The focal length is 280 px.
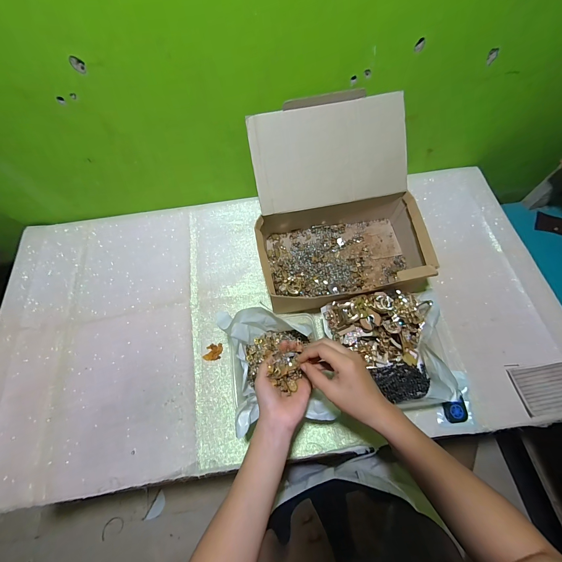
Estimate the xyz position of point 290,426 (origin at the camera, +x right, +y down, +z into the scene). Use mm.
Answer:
(13, 198, 376)

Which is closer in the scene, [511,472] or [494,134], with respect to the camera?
[494,134]

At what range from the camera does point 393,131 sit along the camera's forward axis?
0.550 meters

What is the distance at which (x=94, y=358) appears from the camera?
1.888 ft

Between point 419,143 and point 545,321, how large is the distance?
0.462 metres

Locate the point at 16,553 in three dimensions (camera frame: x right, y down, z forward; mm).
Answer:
(-960, 989, 1007)

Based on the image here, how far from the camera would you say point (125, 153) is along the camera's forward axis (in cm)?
57.2

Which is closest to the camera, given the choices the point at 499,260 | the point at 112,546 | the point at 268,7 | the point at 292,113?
the point at 268,7

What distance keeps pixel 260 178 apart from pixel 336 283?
0.271m

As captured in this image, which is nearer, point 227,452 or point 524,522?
point 524,522

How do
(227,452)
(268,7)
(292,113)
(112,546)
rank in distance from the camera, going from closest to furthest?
(268,7)
(227,452)
(292,113)
(112,546)

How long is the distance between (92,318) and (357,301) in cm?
56.8

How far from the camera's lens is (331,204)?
1.963ft

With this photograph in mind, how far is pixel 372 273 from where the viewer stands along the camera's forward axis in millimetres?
625

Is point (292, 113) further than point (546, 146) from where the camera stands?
No

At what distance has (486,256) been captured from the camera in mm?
624

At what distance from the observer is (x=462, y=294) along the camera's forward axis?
59.1 centimetres

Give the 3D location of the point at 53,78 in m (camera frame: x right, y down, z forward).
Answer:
(-0.362, -0.322, 0.441)

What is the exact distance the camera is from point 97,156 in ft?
1.876

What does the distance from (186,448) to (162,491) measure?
80.1 centimetres

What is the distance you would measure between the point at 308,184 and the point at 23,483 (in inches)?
30.21

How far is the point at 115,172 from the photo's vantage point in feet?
1.993

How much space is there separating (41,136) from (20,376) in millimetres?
473
